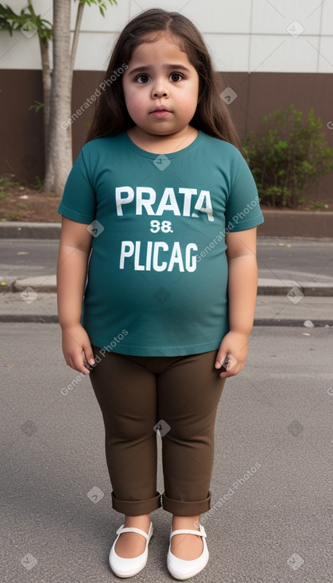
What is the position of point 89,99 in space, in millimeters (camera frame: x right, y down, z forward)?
(-1334, -3321, 11422)

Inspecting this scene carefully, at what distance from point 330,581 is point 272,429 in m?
1.24

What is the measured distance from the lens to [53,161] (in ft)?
34.7

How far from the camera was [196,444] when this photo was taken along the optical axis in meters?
2.17

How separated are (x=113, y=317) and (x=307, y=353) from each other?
9.87 ft

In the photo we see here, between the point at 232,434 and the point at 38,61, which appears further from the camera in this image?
the point at 38,61

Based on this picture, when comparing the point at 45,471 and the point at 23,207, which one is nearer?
the point at 45,471

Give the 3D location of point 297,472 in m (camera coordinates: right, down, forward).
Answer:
(0.59, 0.81, 2.96)

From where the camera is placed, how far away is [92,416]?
11.5 ft

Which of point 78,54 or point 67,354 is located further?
point 78,54

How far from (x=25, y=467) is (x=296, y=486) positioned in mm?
1199

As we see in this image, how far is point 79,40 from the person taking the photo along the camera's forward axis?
11.4 meters

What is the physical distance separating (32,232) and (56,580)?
7405 mm

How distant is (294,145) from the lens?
1047cm

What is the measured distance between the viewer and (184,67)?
6.40ft

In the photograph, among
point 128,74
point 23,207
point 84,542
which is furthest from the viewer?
point 23,207

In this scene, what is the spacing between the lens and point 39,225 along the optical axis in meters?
9.21

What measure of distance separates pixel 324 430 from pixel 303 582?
4.28 ft

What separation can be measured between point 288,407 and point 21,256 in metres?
4.85

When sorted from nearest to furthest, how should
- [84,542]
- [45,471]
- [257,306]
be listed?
1. [84,542]
2. [45,471]
3. [257,306]

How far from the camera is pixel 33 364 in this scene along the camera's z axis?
4.38m

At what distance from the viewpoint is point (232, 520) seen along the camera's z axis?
8.41 feet

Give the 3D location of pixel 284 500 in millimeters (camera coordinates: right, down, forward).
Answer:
(483, 860, 2711)
